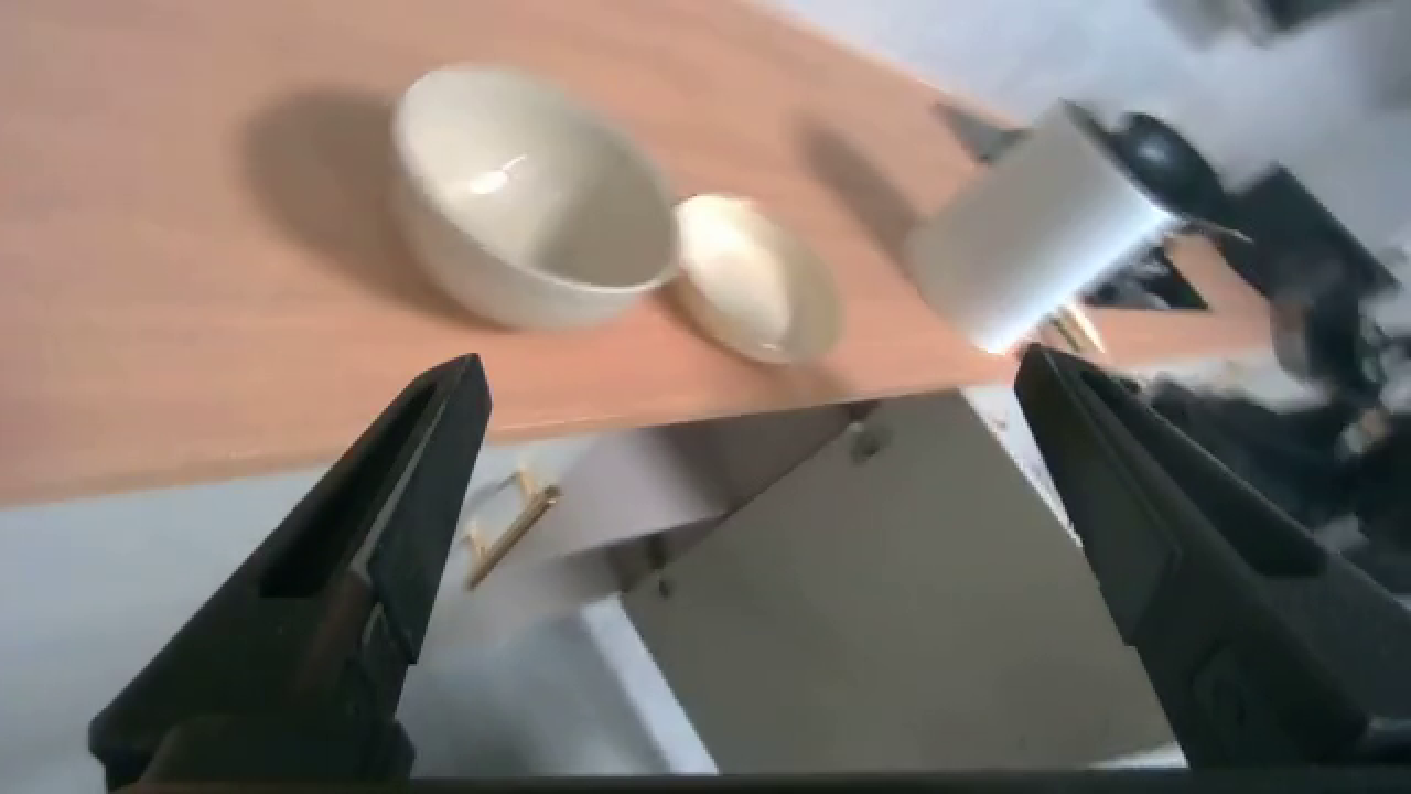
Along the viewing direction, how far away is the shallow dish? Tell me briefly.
Somewhere near 20.9 inches.

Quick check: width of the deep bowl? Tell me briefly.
Best guess: 5.6 inches.

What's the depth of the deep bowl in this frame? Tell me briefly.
15.6 inches from the camera.

